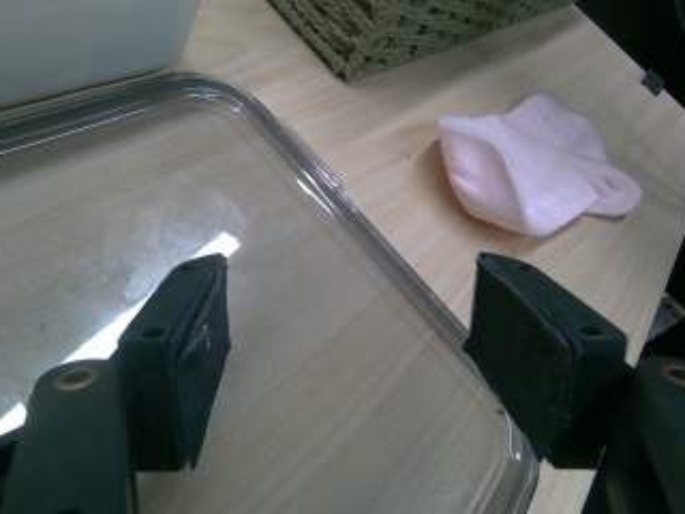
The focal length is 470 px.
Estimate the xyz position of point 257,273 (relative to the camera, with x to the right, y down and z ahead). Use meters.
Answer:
(-0.029, 0.006, 0.159)

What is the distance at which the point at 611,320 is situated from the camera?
0.246m

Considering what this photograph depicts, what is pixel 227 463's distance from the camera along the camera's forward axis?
0.410ft

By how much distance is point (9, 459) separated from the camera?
0.060 meters

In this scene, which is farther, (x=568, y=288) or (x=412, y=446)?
(x=568, y=288)

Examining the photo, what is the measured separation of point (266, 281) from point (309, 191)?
0.048m

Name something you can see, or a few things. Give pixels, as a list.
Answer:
- clear tray (367,230)

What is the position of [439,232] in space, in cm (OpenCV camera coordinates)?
(4.4, -1.1, 21.7)

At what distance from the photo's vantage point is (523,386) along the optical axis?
0.262ft

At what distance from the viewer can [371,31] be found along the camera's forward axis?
21.5cm

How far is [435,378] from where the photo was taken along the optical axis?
0.173 metres

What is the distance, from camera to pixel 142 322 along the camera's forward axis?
76mm

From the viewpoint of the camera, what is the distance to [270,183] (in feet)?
0.594

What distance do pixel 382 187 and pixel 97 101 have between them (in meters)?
0.121

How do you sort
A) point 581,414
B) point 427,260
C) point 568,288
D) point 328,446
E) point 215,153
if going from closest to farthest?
1. point 581,414
2. point 328,446
3. point 215,153
4. point 427,260
5. point 568,288

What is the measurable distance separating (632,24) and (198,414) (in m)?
0.609

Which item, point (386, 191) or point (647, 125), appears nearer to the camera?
point (386, 191)

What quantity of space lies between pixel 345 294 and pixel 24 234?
105 mm
